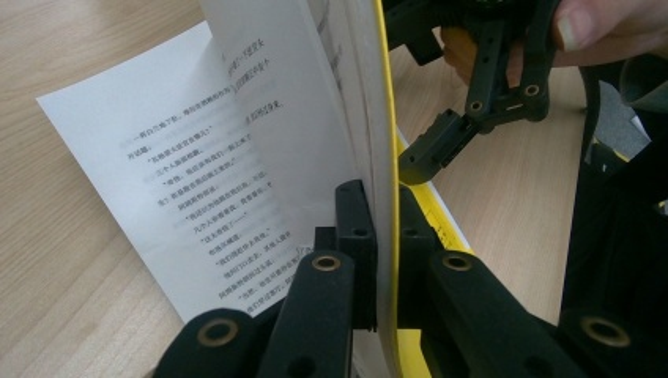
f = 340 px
Between the printed pages at (196,172) and the surface at (520,32), the lens is nearest to the surface at (520,32).
Seen from the camera, the surface at (204,166) lies at a depth of 0.207 metres.
From where the picture was taken, the surface at (454,214) is about 0.248 metres away.
Looking through the camera, the surface at (462,229) is about 0.244 metres away.
By my estimate, the surface at (470,240) is 0.242 metres from the camera.
As the crow flies, the printed pages at (196,172) to the surface at (520,32) is 0.195 metres.
A string stretched from the surface at (454,214) to the surface at (462,229) would measure 0.011 metres.
In this image, the depth of the surface at (451,359) is roughly 0.067 metres.
